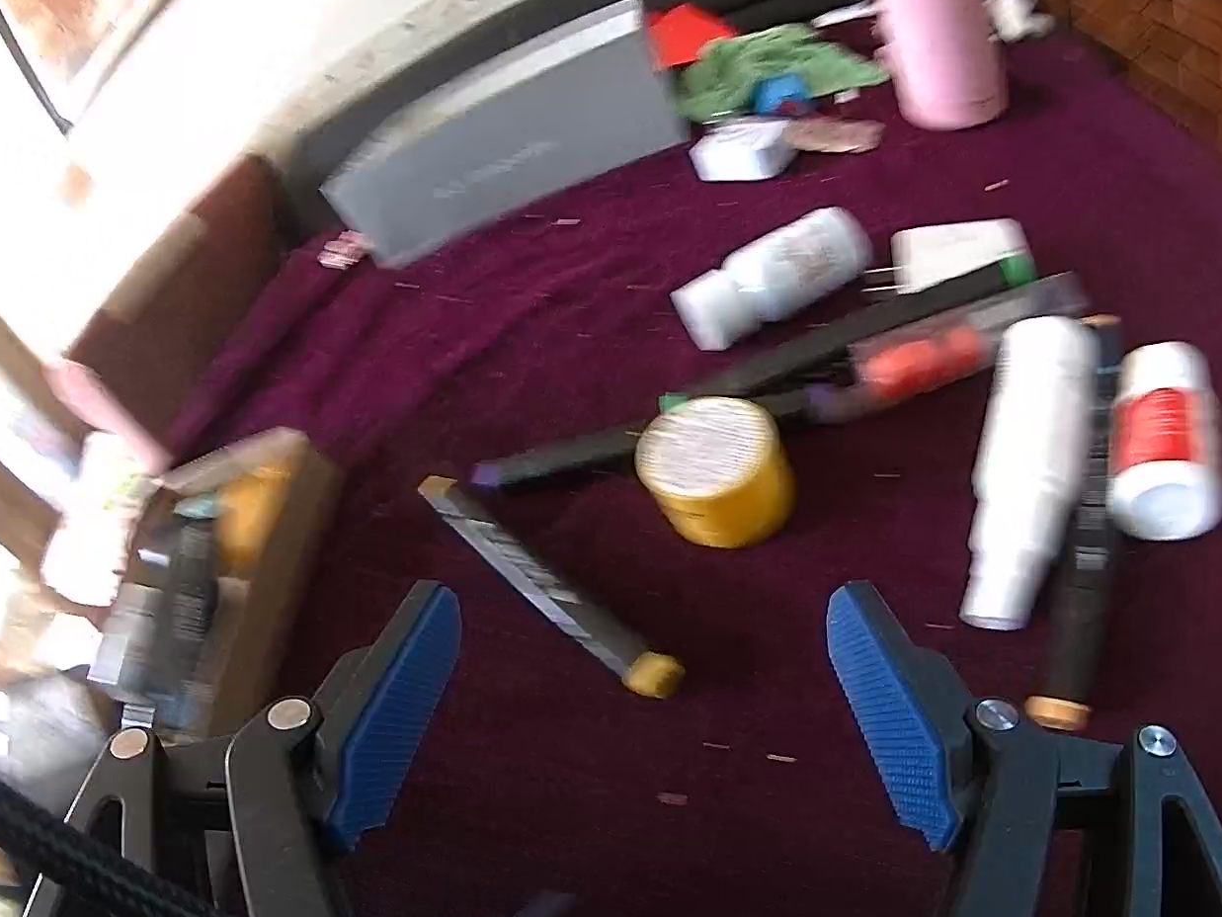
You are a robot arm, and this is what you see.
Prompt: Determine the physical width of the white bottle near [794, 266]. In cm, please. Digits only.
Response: 3.4

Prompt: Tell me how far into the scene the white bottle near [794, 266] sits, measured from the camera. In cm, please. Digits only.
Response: 23.6

